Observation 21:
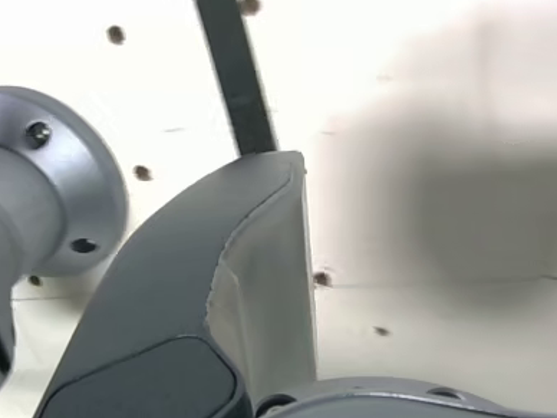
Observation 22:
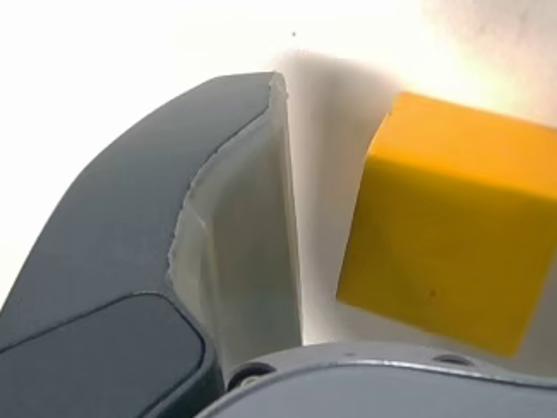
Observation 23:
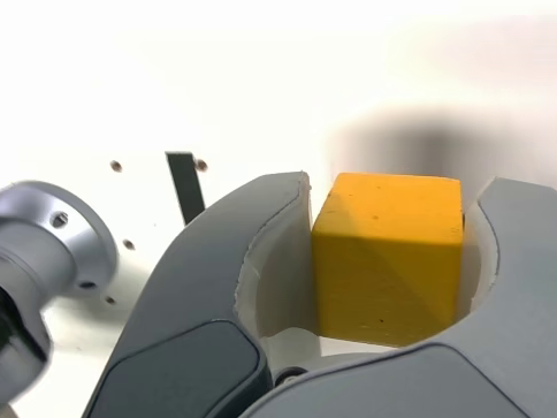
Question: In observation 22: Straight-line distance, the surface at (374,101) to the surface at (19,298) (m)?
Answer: 0.112m

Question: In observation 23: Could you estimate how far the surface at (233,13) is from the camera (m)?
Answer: 0.248m

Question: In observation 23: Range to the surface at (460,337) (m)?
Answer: 0.063m

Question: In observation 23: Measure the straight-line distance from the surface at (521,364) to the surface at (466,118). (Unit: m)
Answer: 0.209m

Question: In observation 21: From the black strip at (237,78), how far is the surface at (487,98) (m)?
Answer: 0.105m

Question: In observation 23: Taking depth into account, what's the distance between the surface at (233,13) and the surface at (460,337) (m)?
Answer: 0.229m

